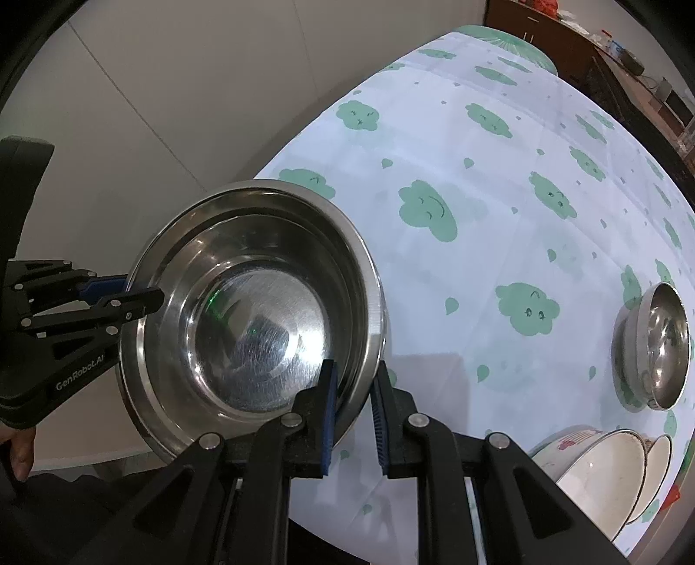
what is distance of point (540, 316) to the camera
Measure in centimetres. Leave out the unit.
18.7

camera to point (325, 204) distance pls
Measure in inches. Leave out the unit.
5.4

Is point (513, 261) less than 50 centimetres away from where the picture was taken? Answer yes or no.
Yes.

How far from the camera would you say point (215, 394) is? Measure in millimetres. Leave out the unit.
172

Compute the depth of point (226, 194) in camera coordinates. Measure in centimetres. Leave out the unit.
14.9

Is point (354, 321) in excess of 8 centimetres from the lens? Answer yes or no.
Yes.

